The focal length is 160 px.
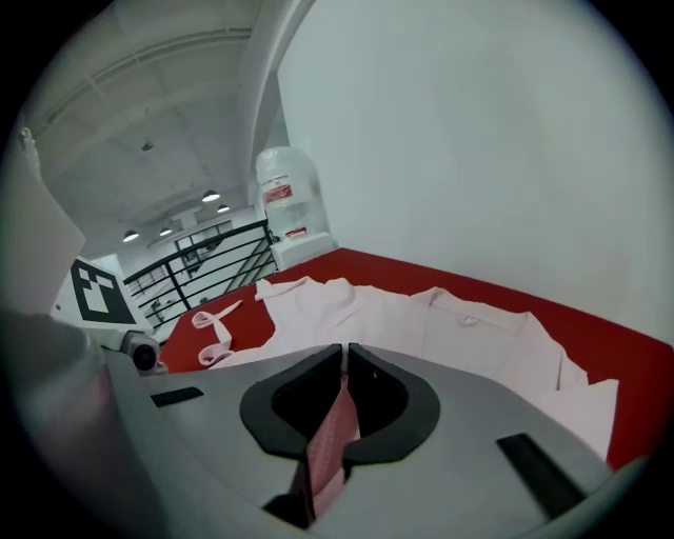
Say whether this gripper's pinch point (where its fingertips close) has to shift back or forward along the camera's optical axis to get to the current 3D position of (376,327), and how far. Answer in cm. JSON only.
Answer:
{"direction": "forward", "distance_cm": 14.9}

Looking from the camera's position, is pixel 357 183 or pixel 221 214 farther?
pixel 221 214

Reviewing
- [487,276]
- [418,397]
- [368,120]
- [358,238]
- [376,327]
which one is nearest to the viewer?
[418,397]

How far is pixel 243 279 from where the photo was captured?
2.898 meters

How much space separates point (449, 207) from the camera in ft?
1.069

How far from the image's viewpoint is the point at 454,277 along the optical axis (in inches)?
13.95

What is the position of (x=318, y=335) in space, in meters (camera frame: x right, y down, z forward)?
(-0.044, 0.117, 0.263)

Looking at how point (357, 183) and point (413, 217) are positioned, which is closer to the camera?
point (413, 217)

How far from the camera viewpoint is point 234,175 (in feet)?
11.901

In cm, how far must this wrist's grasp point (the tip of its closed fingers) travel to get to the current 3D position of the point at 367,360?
3.1

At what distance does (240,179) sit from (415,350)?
17.944 feet

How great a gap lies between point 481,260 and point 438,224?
13.6 cm

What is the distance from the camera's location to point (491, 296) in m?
0.257

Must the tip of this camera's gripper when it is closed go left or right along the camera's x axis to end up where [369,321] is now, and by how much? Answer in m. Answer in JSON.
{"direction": "right", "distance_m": 0.052}

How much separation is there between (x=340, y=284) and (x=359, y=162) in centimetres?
43.1

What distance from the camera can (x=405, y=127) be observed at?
0.317 meters

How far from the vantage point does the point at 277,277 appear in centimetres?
60.7

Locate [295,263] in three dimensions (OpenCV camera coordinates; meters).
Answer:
(-0.223, -0.018, 0.720)

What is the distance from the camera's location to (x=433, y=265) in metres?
0.419

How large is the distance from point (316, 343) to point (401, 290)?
228 millimetres

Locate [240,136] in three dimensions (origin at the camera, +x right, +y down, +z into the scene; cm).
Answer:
(-213.8, -272.7, 240.7)

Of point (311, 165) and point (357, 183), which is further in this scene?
point (311, 165)

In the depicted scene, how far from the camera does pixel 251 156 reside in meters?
2.165

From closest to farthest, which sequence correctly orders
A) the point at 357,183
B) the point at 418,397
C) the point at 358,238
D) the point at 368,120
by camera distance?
the point at 418,397
the point at 368,120
the point at 357,183
the point at 358,238

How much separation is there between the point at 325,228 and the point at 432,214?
0.577 metres

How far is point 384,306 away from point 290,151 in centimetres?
79.1

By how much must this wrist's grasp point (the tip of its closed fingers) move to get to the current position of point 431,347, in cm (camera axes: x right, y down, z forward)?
(13.4, 6.4, 9.5)
